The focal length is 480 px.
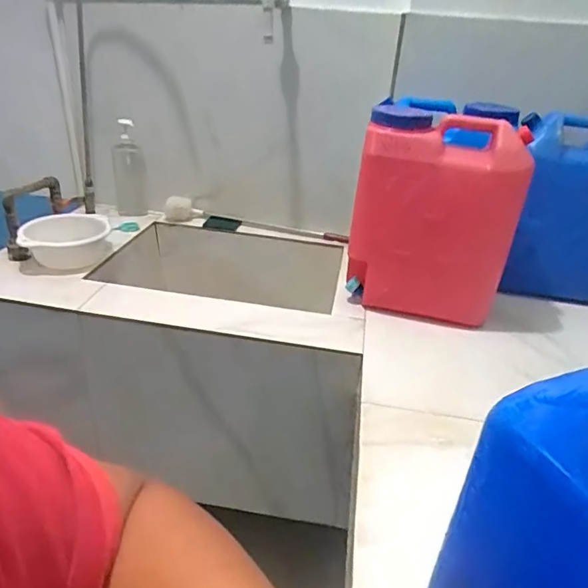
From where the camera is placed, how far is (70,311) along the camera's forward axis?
3.353ft

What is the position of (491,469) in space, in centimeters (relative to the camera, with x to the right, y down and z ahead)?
(11.9, 10.5, 29.0)

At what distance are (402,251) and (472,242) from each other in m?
0.14

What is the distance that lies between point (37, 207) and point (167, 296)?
30.77 inches

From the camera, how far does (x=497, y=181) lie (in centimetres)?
88.3

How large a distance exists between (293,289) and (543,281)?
0.67 m

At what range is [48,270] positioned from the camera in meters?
1.18

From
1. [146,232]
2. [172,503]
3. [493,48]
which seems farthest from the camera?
[146,232]

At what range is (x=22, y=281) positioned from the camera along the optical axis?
1107mm

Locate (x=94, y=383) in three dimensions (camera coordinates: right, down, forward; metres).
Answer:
(-0.455, 0.204, 1.096)

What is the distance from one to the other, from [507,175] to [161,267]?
0.98m

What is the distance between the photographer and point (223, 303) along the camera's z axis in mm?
1117

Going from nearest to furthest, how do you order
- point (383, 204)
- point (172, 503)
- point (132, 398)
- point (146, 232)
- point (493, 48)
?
point (172, 503), point (383, 204), point (132, 398), point (493, 48), point (146, 232)

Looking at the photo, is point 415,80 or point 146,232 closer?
point 415,80

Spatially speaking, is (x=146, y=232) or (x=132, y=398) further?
(x=146, y=232)

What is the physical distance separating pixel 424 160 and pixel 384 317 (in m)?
0.36

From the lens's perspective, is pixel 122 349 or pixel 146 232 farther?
pixel 146 232

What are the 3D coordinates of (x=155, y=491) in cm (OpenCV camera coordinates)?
(-8.8, 12.6, 30.7)

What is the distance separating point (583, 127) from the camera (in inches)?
41.46

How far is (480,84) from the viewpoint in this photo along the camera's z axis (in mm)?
1330

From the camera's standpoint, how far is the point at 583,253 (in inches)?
43.79

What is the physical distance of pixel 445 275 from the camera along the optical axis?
3.341 feet

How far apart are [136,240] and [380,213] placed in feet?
2.49
